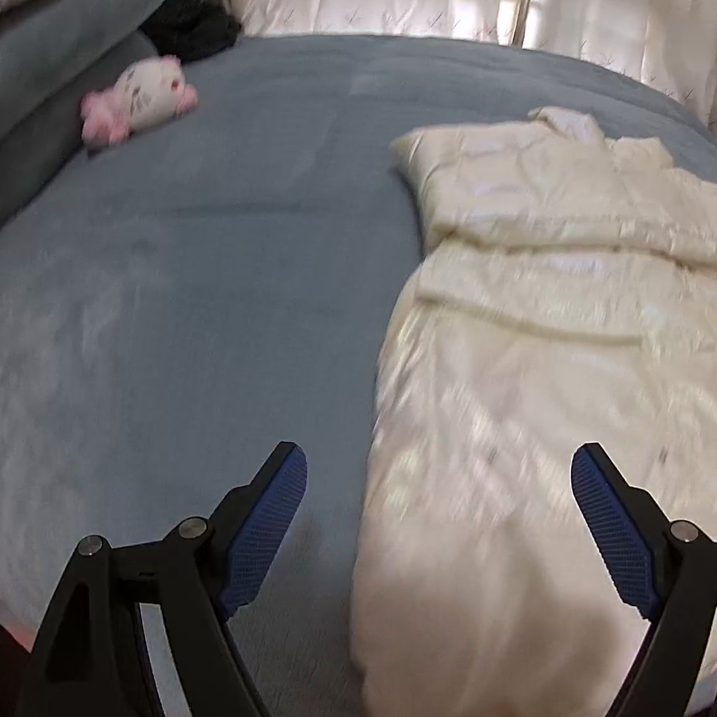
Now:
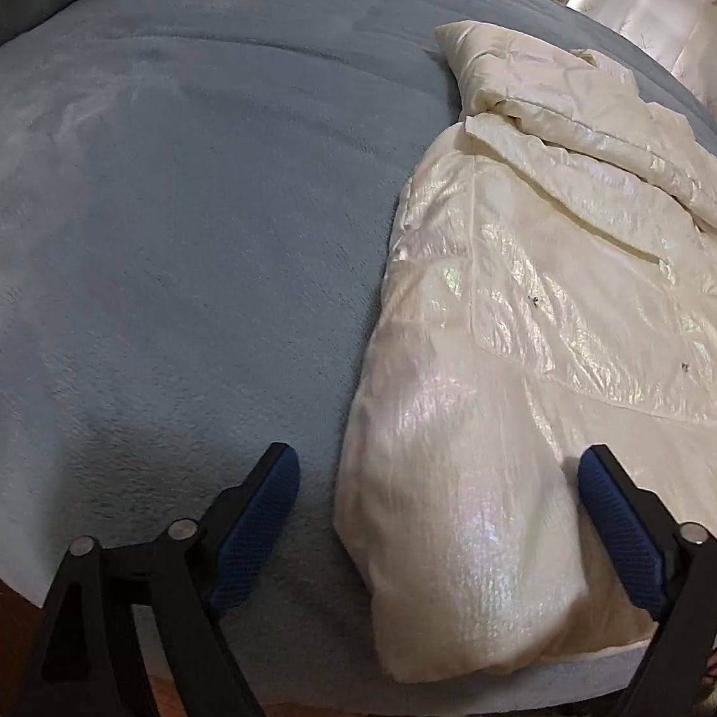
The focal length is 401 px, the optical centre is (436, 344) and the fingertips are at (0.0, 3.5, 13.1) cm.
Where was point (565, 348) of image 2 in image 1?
[523, 490]
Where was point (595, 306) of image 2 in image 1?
[559, 430]
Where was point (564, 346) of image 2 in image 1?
[522, 489]
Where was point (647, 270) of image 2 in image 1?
[625, 358]
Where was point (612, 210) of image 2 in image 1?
[582, 306]
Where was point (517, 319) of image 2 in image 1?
[474, 481]
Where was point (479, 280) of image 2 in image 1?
[437, 456]
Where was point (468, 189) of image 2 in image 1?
[428, 353]
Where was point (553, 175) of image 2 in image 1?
[516, 292]
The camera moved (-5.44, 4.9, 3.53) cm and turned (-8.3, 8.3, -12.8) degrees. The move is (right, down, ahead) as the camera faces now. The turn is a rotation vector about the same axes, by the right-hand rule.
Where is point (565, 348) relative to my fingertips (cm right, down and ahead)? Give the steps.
Same point in image 1: (523, 490)
Lens distortion: small
Without the rotation = (523, 490) rotated by (8.3, -8.3, 12.8) degrees = (436, 434)
Shift in x = 436 - 565 = -129 px
Pixels from centre = 436 - 436 = 0 px
Depth = (focal length × move right - pixels from centre × move ahead) / shift = (401 × (-5.44) - 0 × 3.53) / (-129) = (-2181.44 - 0) / (-129) = -2181.44 / (-129) = 16.9 cm
Right of the camera ≈ 5.6 cm
Down from the camera ≈ 0.2 cm
Offset = (right, down, depth) - fingertips = (5.6, 0.2, 16.9) - (0.0, 3.5, 13.1) = (5.6, -3.3, 3.8) cm
Between the fingers? no
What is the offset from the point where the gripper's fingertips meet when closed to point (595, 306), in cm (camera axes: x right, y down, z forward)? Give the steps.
Same point in image 1: (559, 430)
Lens distortion: small
Without the rotation = (559, 430) rotated by (8.3, -8.3, 12.8) degrees = (482, 387)
Shift in x = 482 - 595 = -113 px
Pixels from centre = 482 - 436 = 46 px
Depth = (focal length × move right - pixels from centre × move ahead) / shift = (401 × (-5.44) - 46 × 3.53) / (-113) = (-2181.44 - 162.38) / (-113) = -2343.82 / (-113) = 20.7 cm
Right of the camera ≈ 8.8 cm
Down from the camera ≈ -2.1 cm
Offset = (right, down, depth) - fingertips = (8.8, -2.1, 20.7) - (0.0, 3.5, 13.1) = (8.8, -5.6, 7.6) cm
Between the fingers? no
